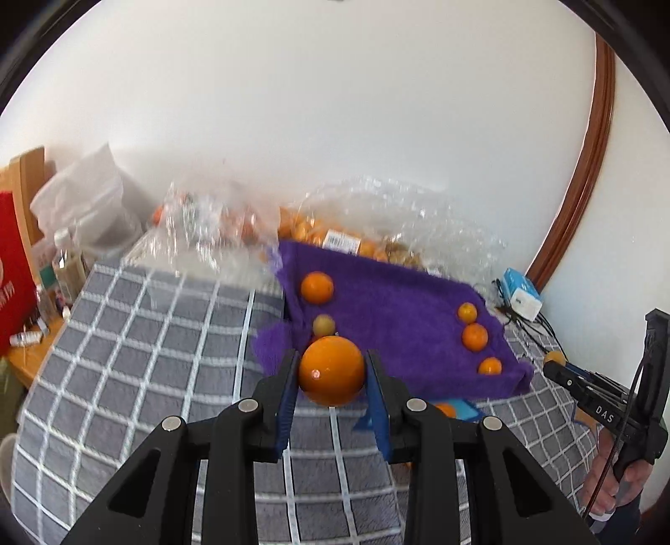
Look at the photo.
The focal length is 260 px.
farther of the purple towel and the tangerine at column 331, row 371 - the purple towel
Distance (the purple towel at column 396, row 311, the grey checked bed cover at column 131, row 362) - 12.9 inches
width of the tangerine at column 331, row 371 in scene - 1.1 inches
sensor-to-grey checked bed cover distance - 6.9 inches
